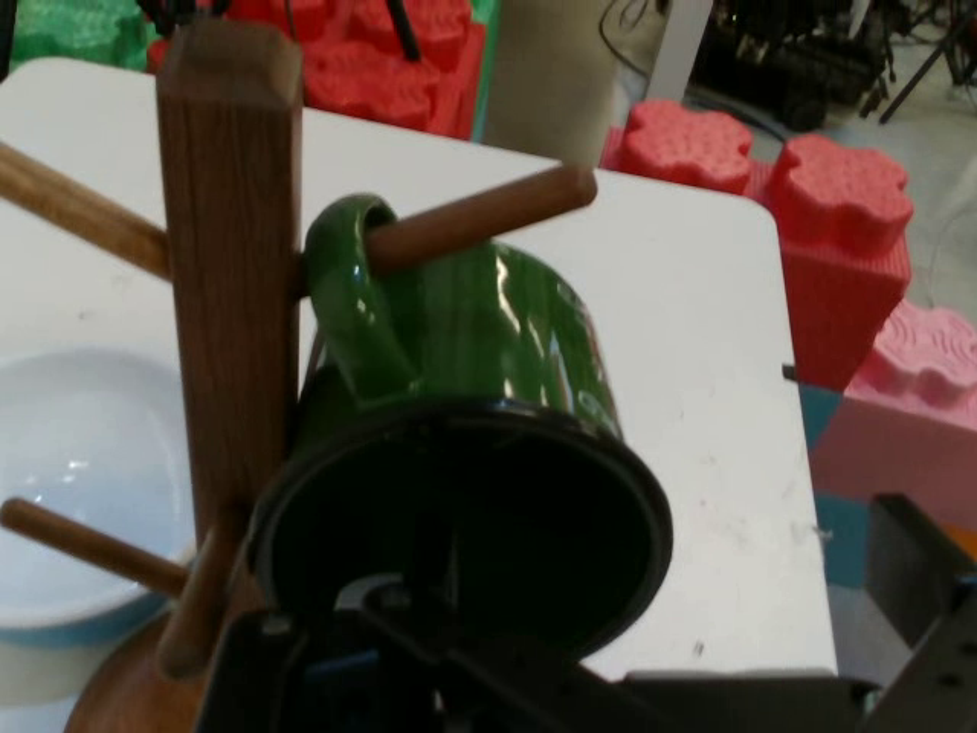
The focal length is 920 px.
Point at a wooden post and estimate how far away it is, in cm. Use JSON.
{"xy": [229, 84], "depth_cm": 15.0}
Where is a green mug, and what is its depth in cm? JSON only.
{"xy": [455, 420], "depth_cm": 17.4}
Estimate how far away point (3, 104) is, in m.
0.675
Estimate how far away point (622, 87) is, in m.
2.010
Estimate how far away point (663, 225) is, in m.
0.682
